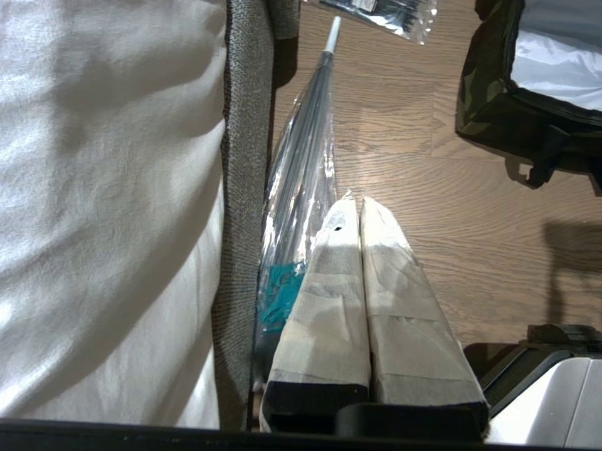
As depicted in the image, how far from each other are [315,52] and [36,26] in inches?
23.82

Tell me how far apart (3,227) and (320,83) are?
60.6cm

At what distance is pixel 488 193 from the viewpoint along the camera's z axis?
657 mm

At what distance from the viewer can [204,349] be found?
29.7 cm

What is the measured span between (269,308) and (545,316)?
44.1cm

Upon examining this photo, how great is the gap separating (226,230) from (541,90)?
0.601 metres

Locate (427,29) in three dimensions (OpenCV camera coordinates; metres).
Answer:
(0.216, -0.335, 0.690)

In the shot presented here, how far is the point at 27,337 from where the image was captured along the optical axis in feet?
0.471

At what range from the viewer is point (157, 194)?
22.7 cm

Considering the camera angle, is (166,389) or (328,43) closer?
(166,389)

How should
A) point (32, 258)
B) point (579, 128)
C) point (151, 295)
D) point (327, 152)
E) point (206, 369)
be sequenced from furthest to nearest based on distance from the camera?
point (327, 152)
point (579, 128)
point (206, 369)
point (151, 295)
point (32, 258)

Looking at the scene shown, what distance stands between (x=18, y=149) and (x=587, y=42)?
81.4 cm

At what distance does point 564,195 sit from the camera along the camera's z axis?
2.132ft

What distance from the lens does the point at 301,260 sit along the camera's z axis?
58.1 centimetres

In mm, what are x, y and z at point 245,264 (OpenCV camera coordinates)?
(-62, 43, 452)

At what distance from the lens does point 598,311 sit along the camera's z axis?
0.628m

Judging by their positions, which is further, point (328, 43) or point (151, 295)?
point (328, 43)

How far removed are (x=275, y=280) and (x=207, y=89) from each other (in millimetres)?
339

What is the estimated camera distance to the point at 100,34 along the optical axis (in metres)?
0.172

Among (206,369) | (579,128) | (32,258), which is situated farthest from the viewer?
(579,128)

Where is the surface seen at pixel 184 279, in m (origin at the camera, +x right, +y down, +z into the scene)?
(-0.075, 0.035, 0.264)

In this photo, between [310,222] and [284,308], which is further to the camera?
[310,222]

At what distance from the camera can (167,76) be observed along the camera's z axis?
0.232 metres
